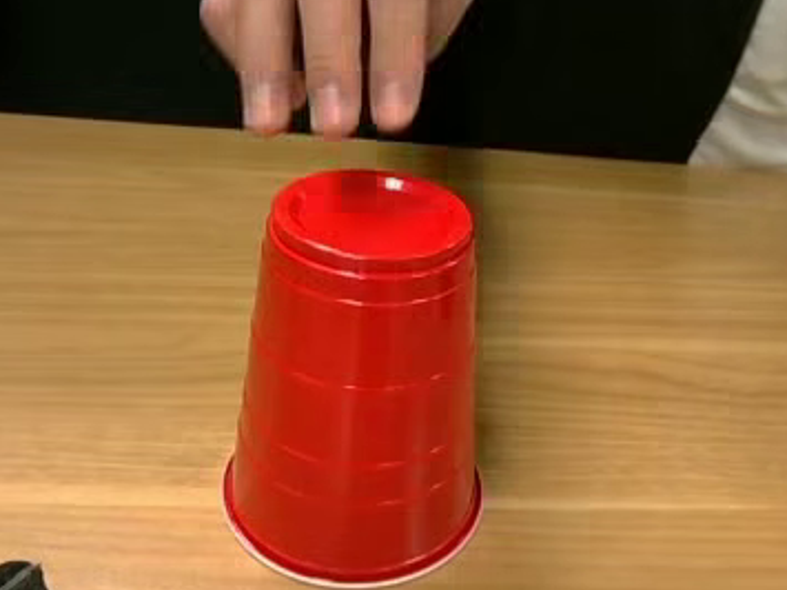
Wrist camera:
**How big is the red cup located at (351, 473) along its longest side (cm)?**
13.3 centimeters

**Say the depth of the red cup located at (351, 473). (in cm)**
26.2 centimeters

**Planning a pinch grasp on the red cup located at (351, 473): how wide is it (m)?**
0.070 meters

